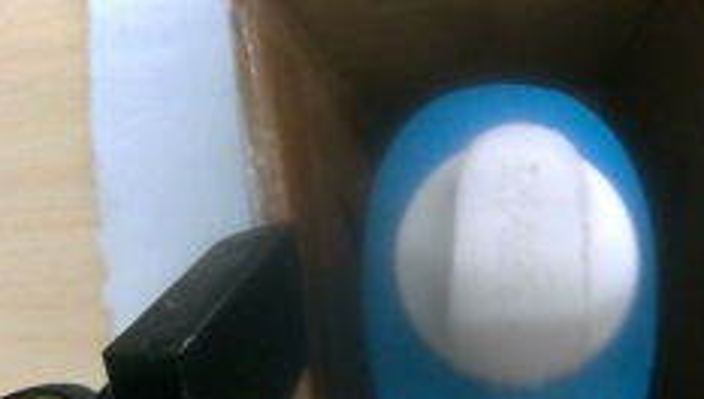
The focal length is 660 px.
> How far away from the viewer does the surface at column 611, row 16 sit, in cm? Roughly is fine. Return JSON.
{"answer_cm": 16}
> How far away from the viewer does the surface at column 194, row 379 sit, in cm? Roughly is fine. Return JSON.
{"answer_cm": 7}
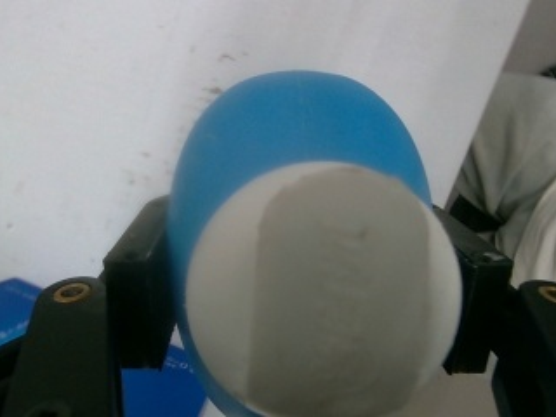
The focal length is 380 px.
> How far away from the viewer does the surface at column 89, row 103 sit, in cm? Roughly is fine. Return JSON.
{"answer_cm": 37}
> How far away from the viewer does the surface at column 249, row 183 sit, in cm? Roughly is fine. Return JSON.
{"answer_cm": 6}
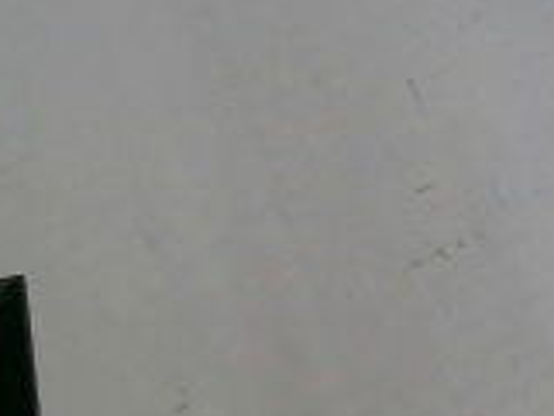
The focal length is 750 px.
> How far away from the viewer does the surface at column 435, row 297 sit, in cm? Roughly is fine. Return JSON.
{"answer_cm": 30}
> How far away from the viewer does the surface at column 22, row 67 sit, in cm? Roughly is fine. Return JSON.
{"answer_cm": 30}
